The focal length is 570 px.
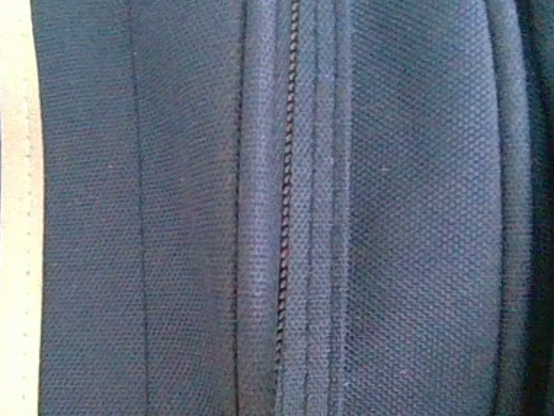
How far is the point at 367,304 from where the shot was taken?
10.2 cm

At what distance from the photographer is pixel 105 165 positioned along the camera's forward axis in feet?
0.39

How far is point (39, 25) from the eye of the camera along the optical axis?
5.12 inches

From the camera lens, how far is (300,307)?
0.292 feet

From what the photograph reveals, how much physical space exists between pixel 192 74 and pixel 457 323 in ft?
0.21

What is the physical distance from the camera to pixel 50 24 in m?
0.13

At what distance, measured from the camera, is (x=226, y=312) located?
3.43 inches

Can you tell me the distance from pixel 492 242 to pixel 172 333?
0.06m

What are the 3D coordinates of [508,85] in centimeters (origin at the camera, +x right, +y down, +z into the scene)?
(4.4, -2.3, 11.2)

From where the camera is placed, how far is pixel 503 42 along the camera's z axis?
0.11 meters

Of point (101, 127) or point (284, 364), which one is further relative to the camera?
point (101, 127)

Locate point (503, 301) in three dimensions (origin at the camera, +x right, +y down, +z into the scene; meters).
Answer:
(0.042, 0.017, 0.106)

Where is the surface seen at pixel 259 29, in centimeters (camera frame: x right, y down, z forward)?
(-0.3, -2.7, 9.1)

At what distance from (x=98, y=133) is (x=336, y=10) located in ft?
0.18

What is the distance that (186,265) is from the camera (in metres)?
0.10

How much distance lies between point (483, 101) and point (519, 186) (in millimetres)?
17

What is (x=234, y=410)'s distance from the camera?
0.08 m

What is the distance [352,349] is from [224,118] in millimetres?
45

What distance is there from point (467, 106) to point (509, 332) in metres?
0.04
